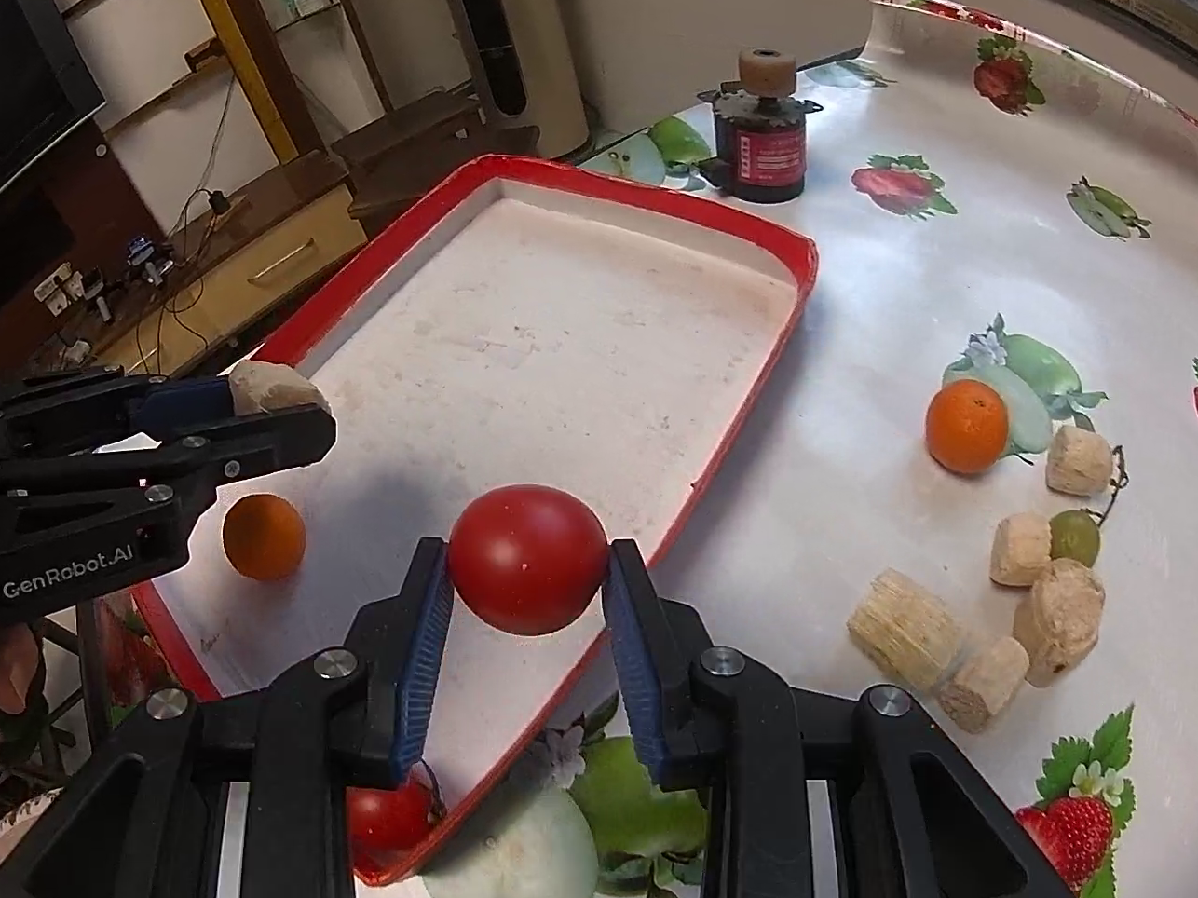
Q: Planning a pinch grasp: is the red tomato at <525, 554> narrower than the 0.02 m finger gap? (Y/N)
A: N
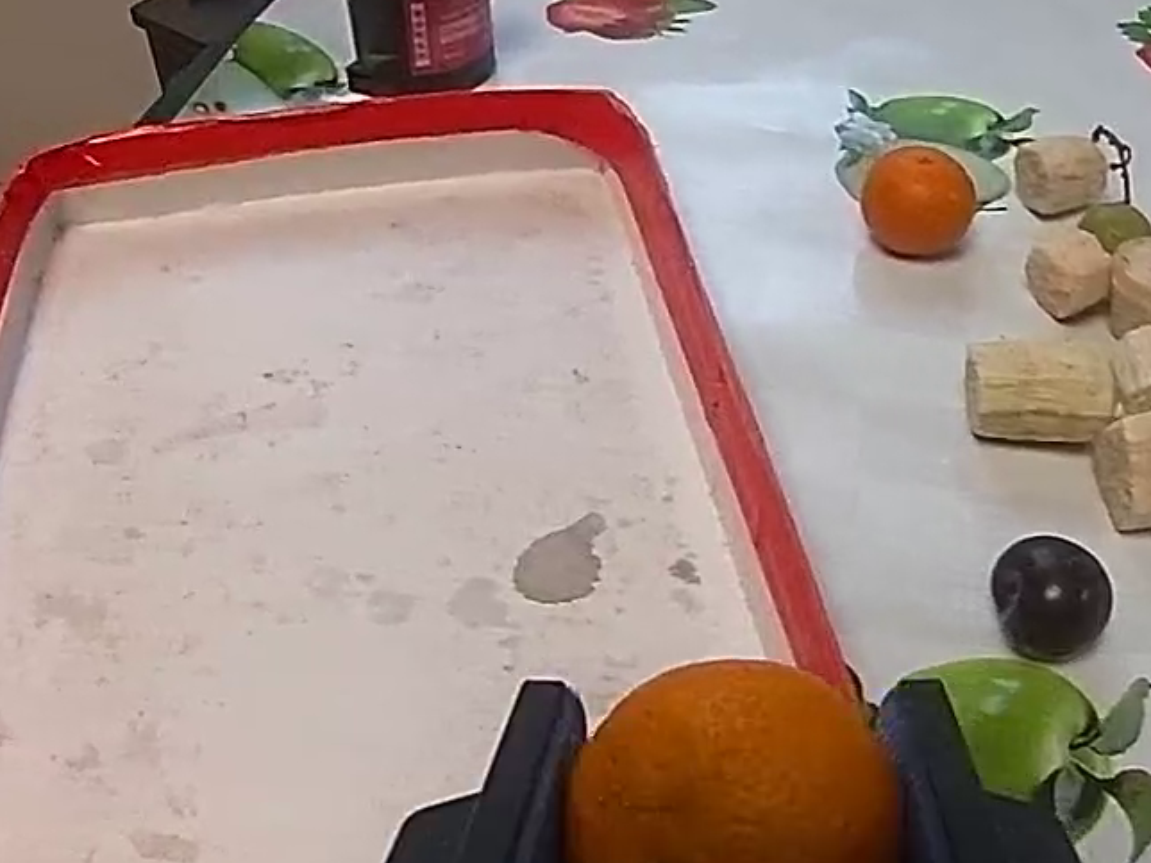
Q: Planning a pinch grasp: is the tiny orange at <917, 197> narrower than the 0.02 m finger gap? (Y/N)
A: N
